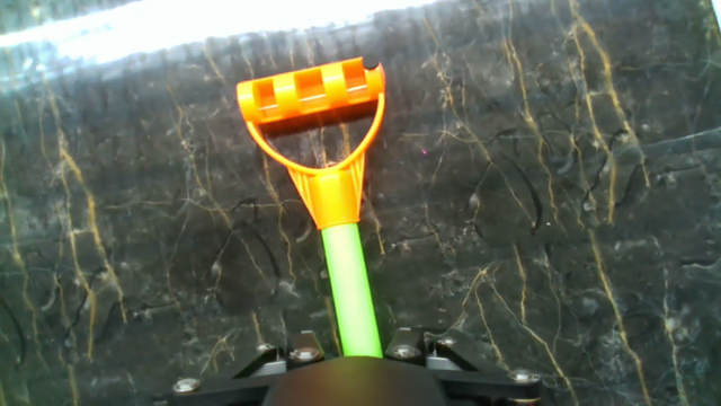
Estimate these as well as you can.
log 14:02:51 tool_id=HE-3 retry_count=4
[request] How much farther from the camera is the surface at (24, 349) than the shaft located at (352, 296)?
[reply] I'd say 5.9 centimetres.
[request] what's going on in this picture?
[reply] a black gripper is over a dark marble-patterned surface, lined up with a green shaft that has an orange d-shaped handle on its end.
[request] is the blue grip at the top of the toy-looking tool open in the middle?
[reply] yes, but it's orange, not blue
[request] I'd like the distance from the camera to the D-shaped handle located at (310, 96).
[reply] Its depth is about 26.9 centimetres.
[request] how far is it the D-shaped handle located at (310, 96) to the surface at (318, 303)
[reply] Looks like 11.1 centimetres.
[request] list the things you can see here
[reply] an orange handle on a green shaft, a black gripper, and a dark veined surface.
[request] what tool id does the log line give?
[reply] the tool id is HE-3.
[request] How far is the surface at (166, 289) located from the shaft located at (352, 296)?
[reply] About 11.8 centimetres.
